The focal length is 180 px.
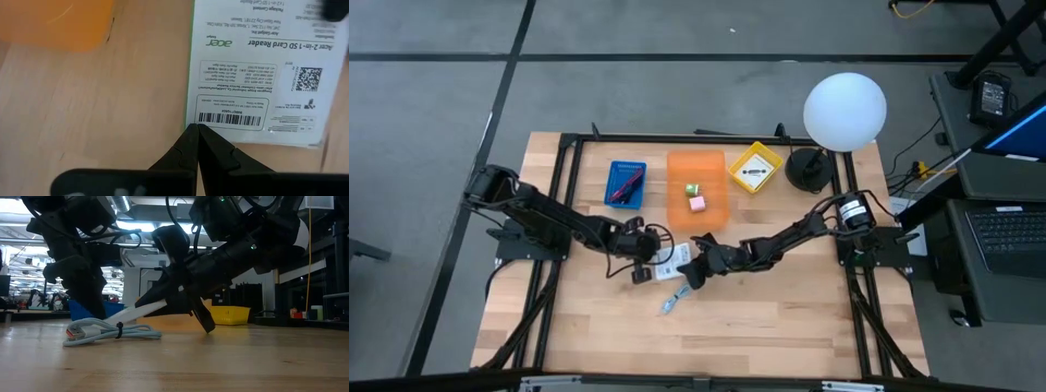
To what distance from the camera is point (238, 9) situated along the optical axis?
11.0 centimetres

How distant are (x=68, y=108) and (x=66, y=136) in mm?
20

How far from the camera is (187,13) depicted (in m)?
0.137

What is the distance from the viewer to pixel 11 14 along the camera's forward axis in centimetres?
14.3

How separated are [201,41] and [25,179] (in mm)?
145

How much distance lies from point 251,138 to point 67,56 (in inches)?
5.48

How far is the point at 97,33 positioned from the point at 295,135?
15.1 centimetres

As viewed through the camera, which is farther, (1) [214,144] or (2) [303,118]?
(2) [303,118]

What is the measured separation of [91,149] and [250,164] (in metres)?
0.101

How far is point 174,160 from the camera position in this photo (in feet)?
0.205

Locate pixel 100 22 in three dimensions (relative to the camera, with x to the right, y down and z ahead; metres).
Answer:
(-0.057, -0.057, 0.139)

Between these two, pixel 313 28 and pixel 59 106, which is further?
pixel 59 106

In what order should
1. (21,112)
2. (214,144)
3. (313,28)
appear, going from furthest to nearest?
1. (21,112)
2. (313,28)
3. (214,144)

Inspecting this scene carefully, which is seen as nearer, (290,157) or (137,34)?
(290,157)

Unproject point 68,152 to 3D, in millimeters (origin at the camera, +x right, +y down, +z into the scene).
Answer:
(-71, 37, 121)

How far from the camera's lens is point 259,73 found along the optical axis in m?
0.107

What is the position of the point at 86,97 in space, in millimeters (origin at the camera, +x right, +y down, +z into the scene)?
(-62, 0, 128)

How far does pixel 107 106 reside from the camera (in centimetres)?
12.6

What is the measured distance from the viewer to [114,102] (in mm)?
126

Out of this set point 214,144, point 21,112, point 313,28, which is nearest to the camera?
point 214,144

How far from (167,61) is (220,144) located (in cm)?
7.5

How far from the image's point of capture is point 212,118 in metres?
0.110

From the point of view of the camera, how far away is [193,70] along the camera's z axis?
11.1 cm
